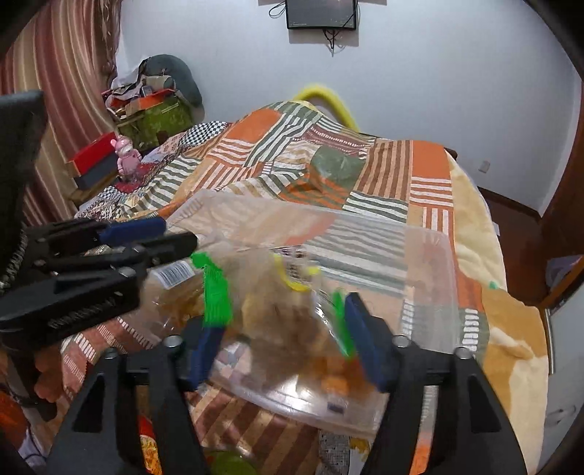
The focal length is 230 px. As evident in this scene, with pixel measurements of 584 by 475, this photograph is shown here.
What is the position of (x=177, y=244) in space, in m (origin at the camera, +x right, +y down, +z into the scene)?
(-0.069, 0.001, 0.133)

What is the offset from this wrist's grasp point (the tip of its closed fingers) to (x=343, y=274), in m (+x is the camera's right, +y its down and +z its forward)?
(0.058, -0.004, 0.097)

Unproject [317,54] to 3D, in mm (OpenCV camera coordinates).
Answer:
(190, -1134, 1002)

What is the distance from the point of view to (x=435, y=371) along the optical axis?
0.197ft

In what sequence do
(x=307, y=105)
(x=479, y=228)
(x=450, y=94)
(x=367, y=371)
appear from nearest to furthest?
(x=367, y=371) < (x=479, y=228) < (x=307, y=105) < (x=450, y=94)

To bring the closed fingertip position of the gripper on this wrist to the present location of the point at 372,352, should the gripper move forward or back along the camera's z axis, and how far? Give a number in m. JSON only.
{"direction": "back", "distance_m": 0.055}

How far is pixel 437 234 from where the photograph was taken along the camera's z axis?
159 millimetres

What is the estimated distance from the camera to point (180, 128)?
1.413 m

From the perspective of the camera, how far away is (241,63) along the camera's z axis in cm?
114.0

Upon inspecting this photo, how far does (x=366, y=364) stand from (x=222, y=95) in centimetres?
177.1

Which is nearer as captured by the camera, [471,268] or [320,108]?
[471,268]

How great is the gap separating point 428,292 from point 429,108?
55.91 inches

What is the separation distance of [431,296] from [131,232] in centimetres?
27.9

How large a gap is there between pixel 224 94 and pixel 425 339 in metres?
1.750

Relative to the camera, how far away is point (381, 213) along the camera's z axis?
39.6 cm

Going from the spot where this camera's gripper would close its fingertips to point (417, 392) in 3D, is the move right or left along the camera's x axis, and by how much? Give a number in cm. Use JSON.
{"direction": "right", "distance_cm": 3.9}

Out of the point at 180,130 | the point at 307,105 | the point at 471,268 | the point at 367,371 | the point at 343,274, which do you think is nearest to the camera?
the point at 367,371

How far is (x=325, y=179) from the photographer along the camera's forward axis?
457 millimetres

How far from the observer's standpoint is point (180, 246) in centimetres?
13.6

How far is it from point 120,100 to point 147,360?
75.81 inches

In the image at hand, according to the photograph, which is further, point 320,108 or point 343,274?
point 320,108

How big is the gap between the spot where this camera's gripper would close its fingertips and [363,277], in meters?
0.120

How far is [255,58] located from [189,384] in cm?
163.1

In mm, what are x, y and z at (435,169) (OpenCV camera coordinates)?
(360, -175, 434)

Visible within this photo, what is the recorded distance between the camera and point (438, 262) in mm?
151

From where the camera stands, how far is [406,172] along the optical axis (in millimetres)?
467
